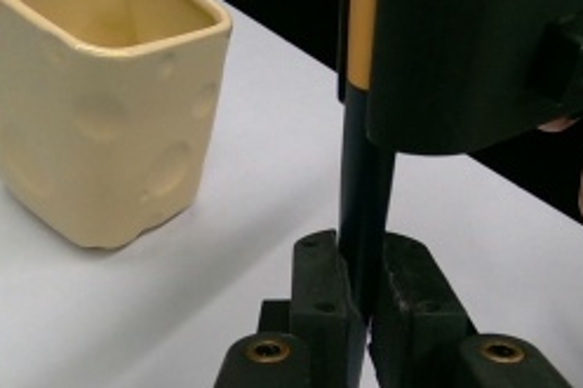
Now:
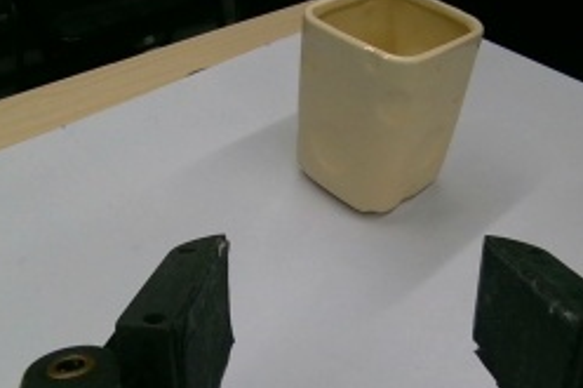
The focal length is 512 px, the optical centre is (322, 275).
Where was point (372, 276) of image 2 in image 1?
[87, 339]
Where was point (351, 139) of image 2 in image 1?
[52, 154]
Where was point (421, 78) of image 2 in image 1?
[135, 82]
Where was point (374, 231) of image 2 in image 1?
[102, 273]
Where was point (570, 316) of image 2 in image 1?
on the gripper
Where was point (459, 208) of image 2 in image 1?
[220, 240]
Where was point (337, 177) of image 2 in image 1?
[45, 200]
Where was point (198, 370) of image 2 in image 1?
on the gripper
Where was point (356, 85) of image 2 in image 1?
[43, 81]
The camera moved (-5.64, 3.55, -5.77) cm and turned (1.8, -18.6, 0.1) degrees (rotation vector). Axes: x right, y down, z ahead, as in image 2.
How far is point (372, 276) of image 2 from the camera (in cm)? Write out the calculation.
Same point in image 1: (87, 339)
Lens distortion: small
Corrected for the turn = (87, 339) rotated by (-1.8, 18.6, -0.1) degrees = (267, 350)
Shift in x = 267 - 372 = -105 px
Pixels from centre = 267 - 322 = -55 px
Depth = (focal length * move right - pixels from centre * move ahead) / shift = (512 * (-5.64) - (-55) * (-5.77)) / (-105) = (-2887.68 - 317.35) / (-105) = -3205.03 / (-105) = 30.5 cm
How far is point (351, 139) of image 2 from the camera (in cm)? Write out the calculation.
Same point in image 1: (52, 154)
Lens distortion: small
Corrected for the turn = (52, 154) rotated by (-1.8, 18.6, -0.1) degrees = (240, 183)
Shift in x = 240 - 351 = -111 px
Pixels from centre = 240 - 322 = -82 px
Depth = (focal length * move right - pixels from centre * move ahead) / shift = (512 * (-5.64) - (-82) * (-5.77)) / (-111) = (-2887.68 - 473.14) / (-111) = -3360.82 / (-111) = 30.3 cm
